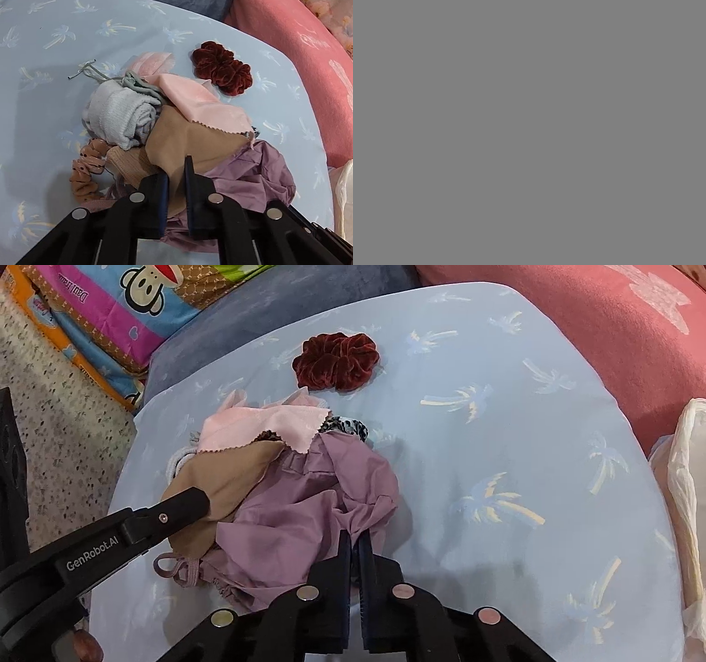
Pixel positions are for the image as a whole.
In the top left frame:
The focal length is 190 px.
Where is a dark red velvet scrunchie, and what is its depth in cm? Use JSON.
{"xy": [222, 69], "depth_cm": 23.7}
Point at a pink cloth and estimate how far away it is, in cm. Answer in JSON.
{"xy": [199, 100], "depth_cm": 14.8}
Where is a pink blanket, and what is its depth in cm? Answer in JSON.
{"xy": [313, 60], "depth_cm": 38.6}
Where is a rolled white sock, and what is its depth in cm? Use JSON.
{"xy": [125, 112], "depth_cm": 12.7}
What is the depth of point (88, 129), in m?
0.165
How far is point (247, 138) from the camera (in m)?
0.150
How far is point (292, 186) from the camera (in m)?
0.149
